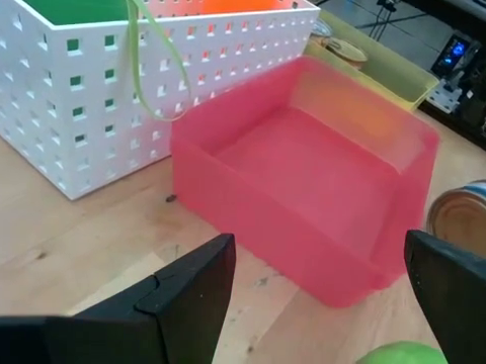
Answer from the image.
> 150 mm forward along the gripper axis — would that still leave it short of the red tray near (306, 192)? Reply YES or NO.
YES
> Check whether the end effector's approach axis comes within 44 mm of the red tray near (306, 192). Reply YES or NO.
NO
